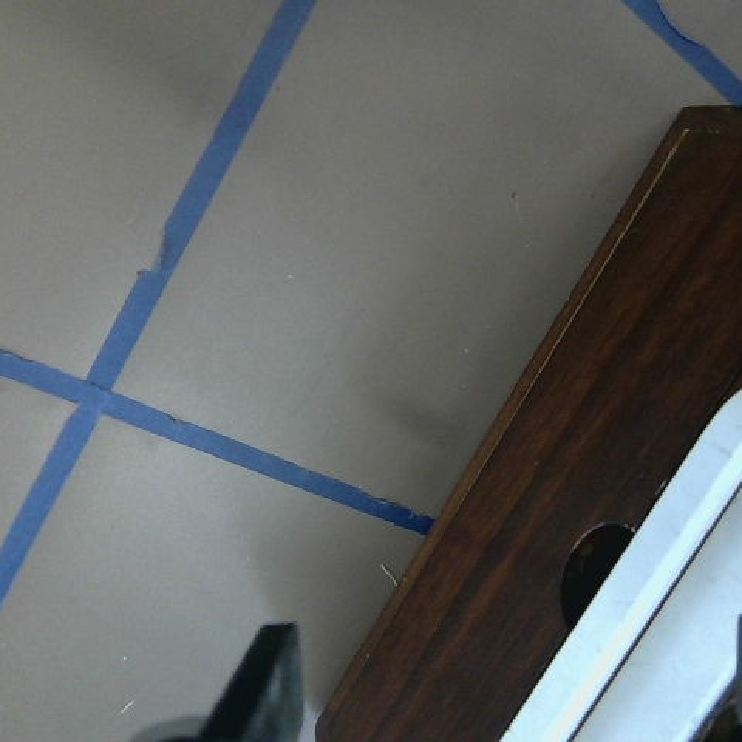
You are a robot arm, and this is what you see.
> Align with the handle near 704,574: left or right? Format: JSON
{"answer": "right"}
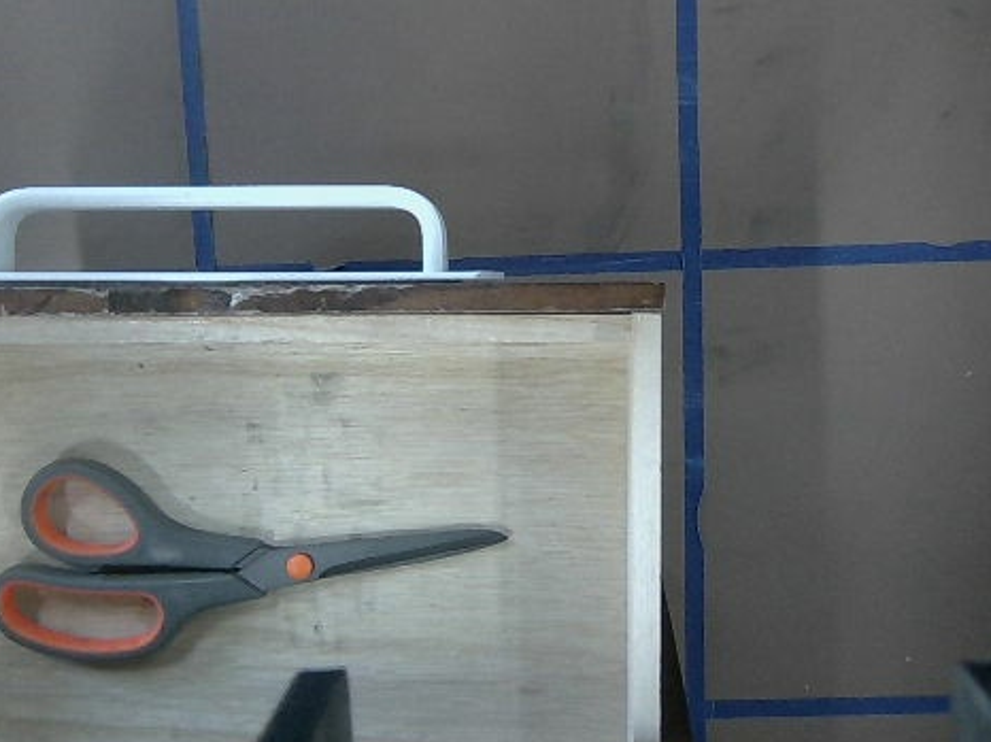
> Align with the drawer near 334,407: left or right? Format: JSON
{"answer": "left"}
